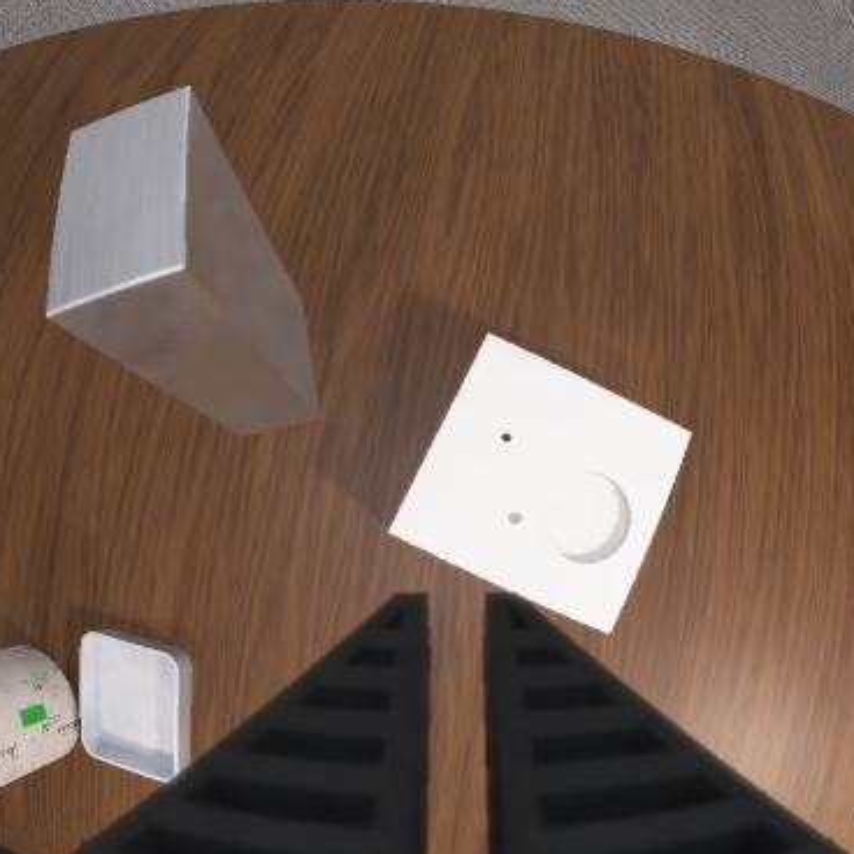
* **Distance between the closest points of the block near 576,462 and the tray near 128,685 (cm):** 13.5
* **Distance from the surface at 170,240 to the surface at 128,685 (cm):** 25.6
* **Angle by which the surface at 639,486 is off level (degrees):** 1
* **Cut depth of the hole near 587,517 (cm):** 0.5
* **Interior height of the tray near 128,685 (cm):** 1.4
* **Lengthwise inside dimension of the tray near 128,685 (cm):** 7.3
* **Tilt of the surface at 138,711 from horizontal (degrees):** 0
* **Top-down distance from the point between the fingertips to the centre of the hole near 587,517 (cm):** 6.5
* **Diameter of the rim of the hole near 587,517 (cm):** 4.1
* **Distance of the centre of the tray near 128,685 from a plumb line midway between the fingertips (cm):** 19.3
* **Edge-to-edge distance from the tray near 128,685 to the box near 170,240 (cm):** 12.3
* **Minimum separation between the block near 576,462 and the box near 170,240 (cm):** 6.2
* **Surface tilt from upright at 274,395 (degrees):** 0
